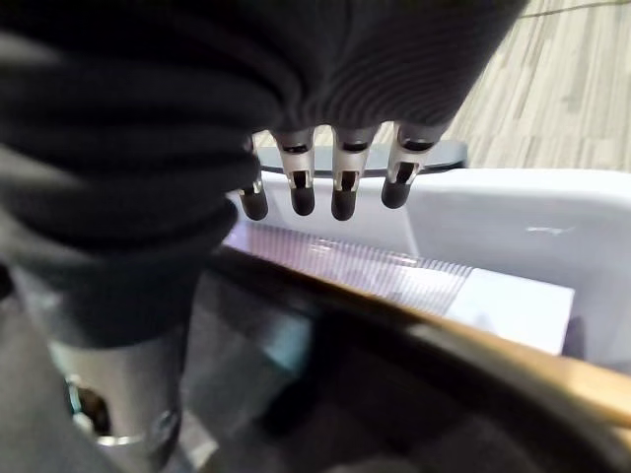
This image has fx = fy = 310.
Distance of the point at column 507, row 450 from the lens?
(1) 17.1 centimetres (2) 8.5 centimetres (3) 69.2 centimetres (4) 34.4 centimetres
-> 2
Which one is closer up, the point at column 42, row 144 or the point at column 340, row 199?
(1) the point at column 42, row 144 (2) the point at column 340, row 199
-> 1
Of the point at column 307, row 74 and the point at column 545, row 49, which has the smaller depth?
(1) the point at column 545, row 49 (2) the point at column 307, row 74
-> 2
Tell me how far it is between the point at column 340, row 199 and the point at column 545, row 49.
(1) 106.2 centimetres (2) 232.7 centimetres
-> 1
Measure the point at column 185, row 221 to the point at column 42, row 144, straight line.
(1) 2.4 centimetres (2) 0.2 centimetres (3) 0.5 centimetres (4) 1.1 centimetres
-> 1
I'd like to know the distance between the point at column 252, row 167 and the point at column 307, row 74.
(1) 2.3 centimetres (2) 4.8 centimetres
-> 1
Along the viewing direction, how far away is the point at column 185, row 221?
(1) 3.5 centimetres (2) 1.2 centimetres (3) 6.1 centimetres (4) 2.1 centimetres
-> 3
Distance of the point at column 252, row 167 from the lens?
(1) 16.1 centimetres (2) 7.4 centimetres (3) 1.5 centimetres (4) 3.4 centimetres
-> 2
